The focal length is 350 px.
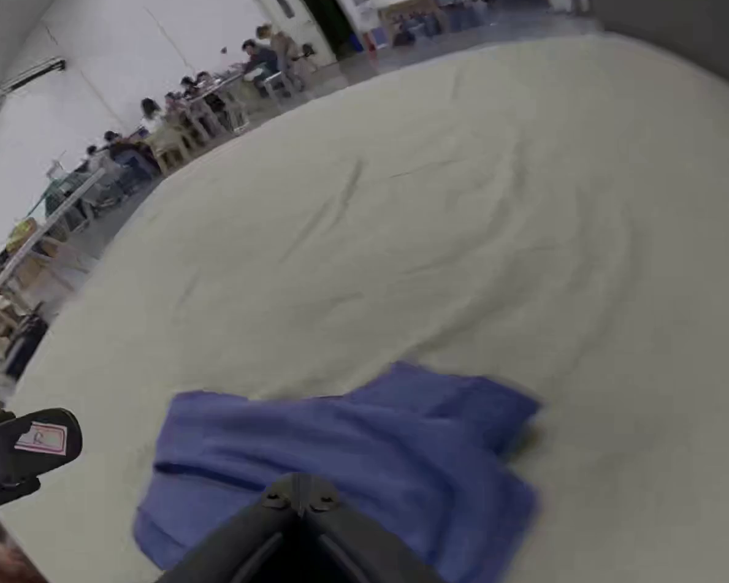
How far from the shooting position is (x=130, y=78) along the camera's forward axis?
586.6cm

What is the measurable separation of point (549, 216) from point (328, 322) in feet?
0.812

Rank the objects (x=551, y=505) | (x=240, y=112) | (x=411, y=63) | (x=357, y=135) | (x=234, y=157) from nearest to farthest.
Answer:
(x=551, y=505), (x=357, y=135), (x=234, y=157), (x=411, y=63), (x=240, y=112)

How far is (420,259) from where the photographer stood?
0.346 meters

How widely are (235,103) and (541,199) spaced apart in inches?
224.36

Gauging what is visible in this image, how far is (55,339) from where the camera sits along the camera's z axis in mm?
695

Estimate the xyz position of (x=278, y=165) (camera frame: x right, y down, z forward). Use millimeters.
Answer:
(-183, -287, 742)

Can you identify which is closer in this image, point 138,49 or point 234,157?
point 234,157

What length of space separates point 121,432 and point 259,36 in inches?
247.41

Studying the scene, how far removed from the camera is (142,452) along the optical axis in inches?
11.54

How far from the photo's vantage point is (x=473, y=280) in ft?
0.992

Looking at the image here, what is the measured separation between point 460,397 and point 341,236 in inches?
11.06

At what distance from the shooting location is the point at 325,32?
586.8 cm

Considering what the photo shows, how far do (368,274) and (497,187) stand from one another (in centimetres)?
18.9

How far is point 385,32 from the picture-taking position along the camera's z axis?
17.369 feet

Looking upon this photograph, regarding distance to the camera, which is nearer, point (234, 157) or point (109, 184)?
point (234, 157)

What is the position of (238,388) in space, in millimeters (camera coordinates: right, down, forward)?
(-120, 93, 310)

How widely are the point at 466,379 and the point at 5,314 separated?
4.322m

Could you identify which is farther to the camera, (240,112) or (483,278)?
(240,112)

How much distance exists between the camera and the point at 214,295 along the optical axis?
1.488ft

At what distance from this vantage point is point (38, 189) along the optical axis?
20.904 ft

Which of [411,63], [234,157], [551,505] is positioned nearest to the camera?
[551,505]

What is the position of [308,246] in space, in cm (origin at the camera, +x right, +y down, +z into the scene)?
(-7.1, -5.9, 44.4)
